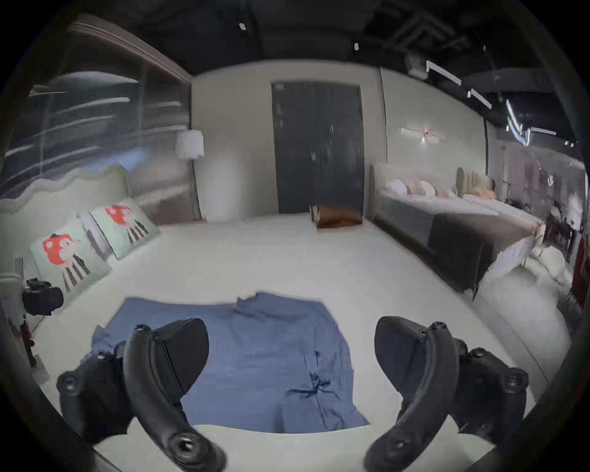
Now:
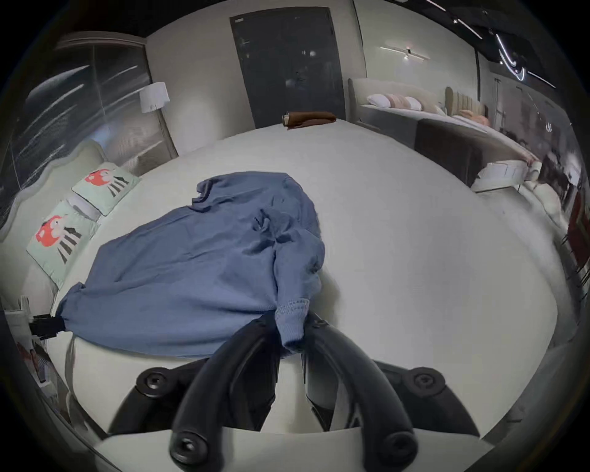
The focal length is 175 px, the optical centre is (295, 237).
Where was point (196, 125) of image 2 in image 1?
[222, 182]
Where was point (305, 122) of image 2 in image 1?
[334, 224]
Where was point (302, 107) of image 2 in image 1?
[324, 186]
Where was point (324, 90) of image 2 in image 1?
[346, 173]
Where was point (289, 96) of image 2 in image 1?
[314, 174]
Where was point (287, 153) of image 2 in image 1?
[320, 273]
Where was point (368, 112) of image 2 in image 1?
[386, 202]
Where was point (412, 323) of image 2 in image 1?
out of view
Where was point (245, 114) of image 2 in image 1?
[270, 183]
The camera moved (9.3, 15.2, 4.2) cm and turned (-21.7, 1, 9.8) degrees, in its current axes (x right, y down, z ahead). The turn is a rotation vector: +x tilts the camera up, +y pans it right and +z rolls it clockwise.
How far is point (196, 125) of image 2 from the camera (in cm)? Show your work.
In image 1: (222, 182)
Lens distortion: too large to triangulate
Depth: about 202.9 cm
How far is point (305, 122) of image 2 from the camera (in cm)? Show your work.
In image 1: (334, 224)
Lens distortion: too large to triangulate
Depth: about 77.9 cm
